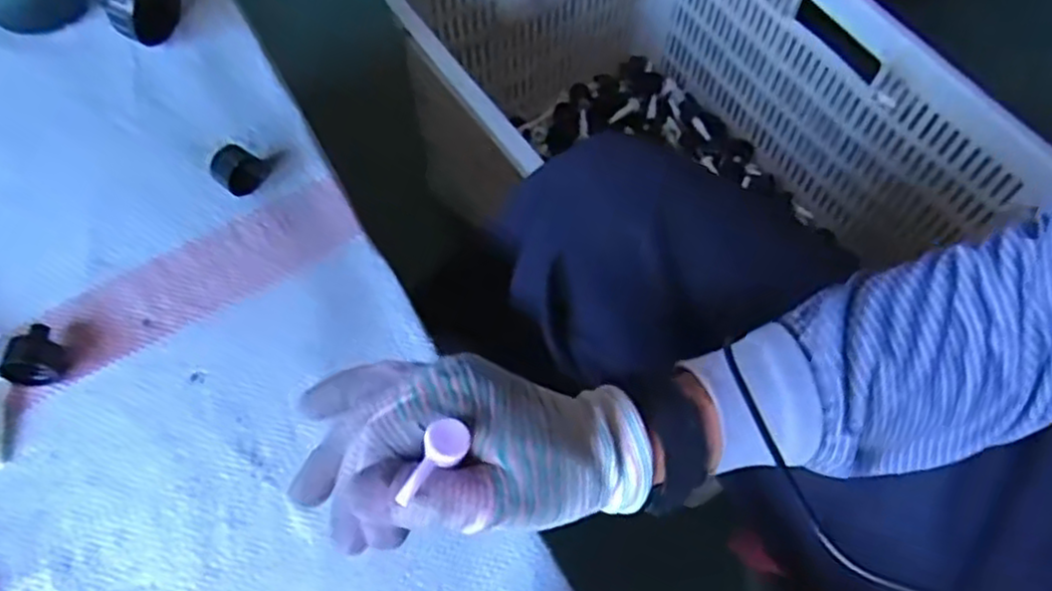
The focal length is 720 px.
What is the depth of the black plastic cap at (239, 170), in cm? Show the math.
Endpoints: (212, 156), (261, 186)
True span ≈ 4.0 cm
Span in pixels = √((261 − 212)² + (186 − 156)²) = 57 px
Depth = focal length × true span / span in pixels = 720 × 4.0 / 57 = 50.5 cm
